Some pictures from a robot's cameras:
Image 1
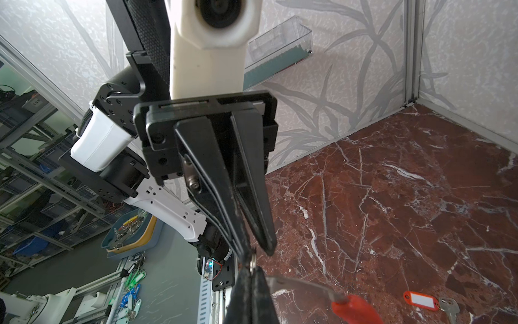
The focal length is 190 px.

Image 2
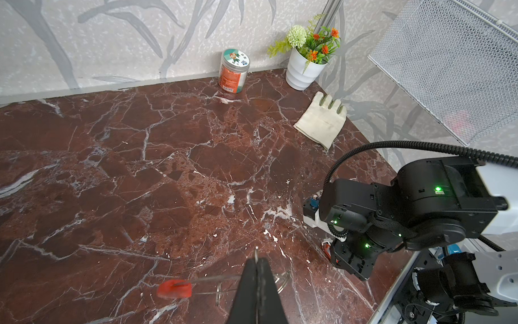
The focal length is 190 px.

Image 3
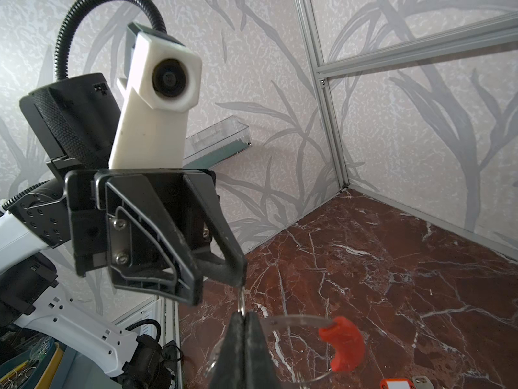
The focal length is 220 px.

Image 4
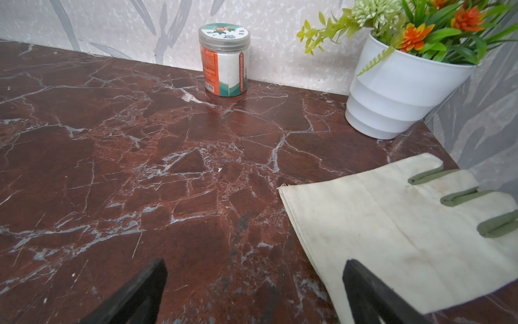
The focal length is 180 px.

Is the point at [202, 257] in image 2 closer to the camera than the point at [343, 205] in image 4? no
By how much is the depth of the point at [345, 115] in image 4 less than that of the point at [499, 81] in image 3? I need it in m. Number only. 0.075
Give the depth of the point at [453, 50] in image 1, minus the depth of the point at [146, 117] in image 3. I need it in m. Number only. 0.403
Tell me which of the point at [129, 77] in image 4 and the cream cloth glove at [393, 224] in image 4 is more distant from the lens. point at [129, 77] in image 4
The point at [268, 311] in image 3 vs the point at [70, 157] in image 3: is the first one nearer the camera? no
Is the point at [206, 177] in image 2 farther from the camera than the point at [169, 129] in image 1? yes
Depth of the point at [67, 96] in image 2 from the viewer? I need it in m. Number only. 0.423
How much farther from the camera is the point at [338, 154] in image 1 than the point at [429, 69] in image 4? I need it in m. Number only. 0.468
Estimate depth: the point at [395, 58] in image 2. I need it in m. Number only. 0.563
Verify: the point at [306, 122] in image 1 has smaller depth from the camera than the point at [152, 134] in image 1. no
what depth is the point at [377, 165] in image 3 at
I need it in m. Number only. 0.718
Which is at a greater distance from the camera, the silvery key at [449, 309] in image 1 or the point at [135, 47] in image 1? silvery key at [449, 309] in image 1
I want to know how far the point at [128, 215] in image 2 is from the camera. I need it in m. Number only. 0.346
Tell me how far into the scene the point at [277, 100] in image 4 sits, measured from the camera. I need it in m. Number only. 0.344
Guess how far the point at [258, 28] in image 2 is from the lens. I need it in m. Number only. 0.626
